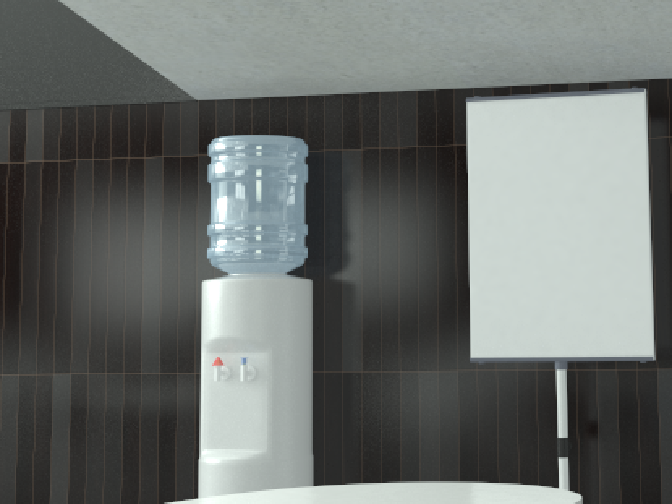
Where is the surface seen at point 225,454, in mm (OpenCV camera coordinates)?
(-390, 729, 5371)

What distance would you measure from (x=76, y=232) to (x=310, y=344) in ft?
4.01

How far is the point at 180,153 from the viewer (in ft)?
19.6

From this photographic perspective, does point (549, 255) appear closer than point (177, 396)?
Yes

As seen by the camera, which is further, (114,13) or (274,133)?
(274,133)

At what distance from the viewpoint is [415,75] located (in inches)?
216

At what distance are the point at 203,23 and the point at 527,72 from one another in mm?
1233

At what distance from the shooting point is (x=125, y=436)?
19.7 ft

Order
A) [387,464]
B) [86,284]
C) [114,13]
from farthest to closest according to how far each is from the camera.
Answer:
[86,284] > [387,464] > [114,13]

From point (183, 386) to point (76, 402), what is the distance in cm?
47

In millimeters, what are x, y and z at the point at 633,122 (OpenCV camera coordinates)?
(1048, -455, 4980)

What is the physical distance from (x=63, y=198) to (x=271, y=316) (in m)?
1.27

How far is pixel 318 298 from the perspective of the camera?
18.9 feet

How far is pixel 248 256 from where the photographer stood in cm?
538

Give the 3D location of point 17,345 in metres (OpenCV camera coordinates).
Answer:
(-1.30, 0.38, 6.15)

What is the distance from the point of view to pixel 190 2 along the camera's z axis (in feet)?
15.9

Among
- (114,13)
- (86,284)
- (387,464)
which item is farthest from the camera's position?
(86,284)

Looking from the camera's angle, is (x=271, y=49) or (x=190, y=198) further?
(x=190, y=198)

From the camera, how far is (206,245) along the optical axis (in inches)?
233

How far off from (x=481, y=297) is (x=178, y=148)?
60.5 inches

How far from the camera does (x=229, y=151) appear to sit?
5422 millimetres

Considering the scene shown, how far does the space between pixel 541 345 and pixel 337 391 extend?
98 cm

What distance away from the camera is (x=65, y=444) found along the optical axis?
19.9 ft
